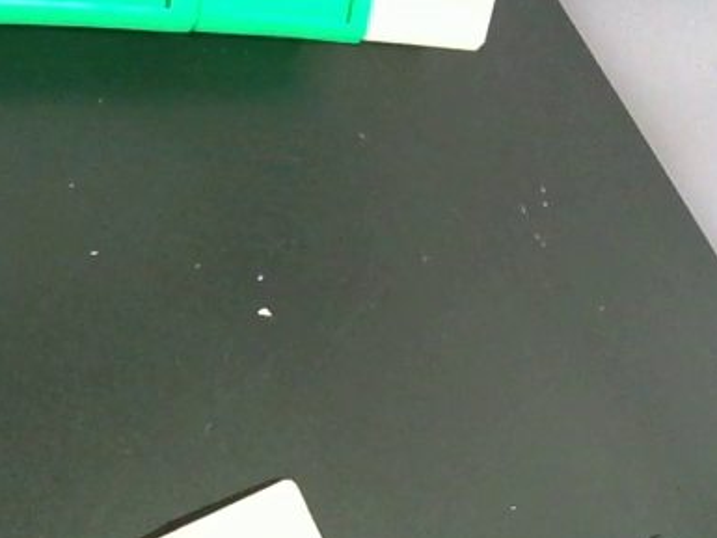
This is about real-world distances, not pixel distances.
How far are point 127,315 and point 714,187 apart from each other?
62.5 cm

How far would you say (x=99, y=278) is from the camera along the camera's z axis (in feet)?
0.930

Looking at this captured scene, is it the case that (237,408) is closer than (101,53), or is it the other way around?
(237,408)

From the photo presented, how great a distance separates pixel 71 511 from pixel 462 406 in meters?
0.208

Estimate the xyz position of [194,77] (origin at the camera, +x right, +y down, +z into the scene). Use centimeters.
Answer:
(-8.4, -9.7, 37.4)

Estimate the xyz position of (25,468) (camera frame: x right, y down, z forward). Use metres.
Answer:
(-0.111, 0.066, 0.230)

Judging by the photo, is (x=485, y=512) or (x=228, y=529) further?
(x=485, y=512)

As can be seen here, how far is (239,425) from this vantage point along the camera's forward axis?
289mm

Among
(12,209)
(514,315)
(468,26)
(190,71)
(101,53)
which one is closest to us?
(12,209)

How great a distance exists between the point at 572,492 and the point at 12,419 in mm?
291

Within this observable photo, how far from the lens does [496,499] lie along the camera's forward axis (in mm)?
358

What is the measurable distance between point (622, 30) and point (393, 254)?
496mm

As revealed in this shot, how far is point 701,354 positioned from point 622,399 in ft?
0.431

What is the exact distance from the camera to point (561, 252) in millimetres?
511

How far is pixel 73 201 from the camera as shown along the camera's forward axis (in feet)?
0.963

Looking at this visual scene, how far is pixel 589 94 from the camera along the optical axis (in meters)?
0.672

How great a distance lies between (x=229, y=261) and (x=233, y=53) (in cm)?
13.6

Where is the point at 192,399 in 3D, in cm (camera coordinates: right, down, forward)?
(-6.6, 5.2, 28.2)

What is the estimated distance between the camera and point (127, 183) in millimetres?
315

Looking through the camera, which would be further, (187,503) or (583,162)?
(583,162)

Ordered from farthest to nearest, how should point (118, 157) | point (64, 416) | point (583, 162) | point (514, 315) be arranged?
point (583, 162)
point (514, 315)
point (118, 157)
point (64, 416)

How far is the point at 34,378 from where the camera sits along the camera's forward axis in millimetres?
247

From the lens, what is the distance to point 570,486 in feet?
1.302
